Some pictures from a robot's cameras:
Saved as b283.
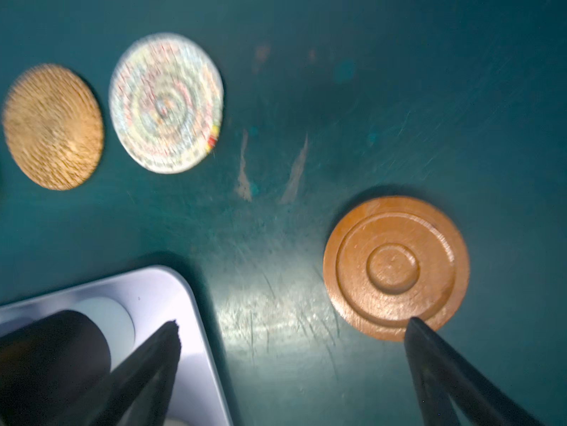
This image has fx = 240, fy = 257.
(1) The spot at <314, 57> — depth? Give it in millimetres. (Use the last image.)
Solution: 181 mm.
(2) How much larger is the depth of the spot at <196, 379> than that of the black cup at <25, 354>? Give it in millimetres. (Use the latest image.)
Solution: 80 mm.
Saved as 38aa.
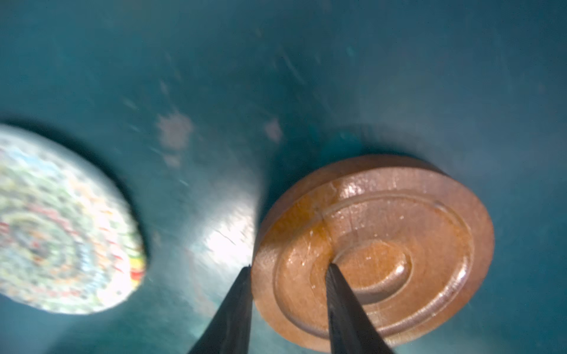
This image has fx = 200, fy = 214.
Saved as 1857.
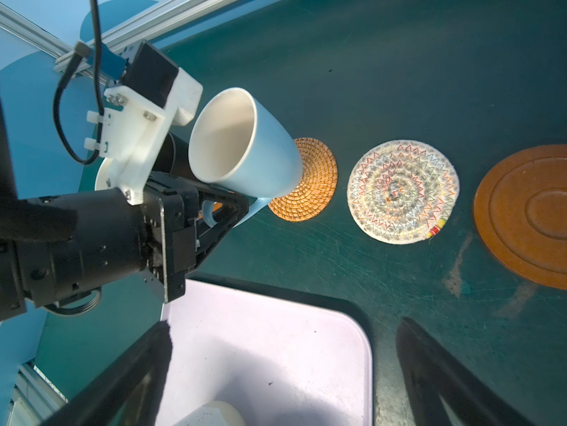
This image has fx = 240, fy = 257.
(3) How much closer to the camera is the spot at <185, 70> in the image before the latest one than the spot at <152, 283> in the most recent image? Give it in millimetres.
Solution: 80 mm.
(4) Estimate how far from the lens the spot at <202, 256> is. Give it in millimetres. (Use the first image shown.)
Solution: 225 mm.
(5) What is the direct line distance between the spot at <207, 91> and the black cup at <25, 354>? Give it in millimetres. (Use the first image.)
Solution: 210 mm.
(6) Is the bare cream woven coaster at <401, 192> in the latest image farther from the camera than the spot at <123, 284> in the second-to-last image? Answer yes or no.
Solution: Yes.
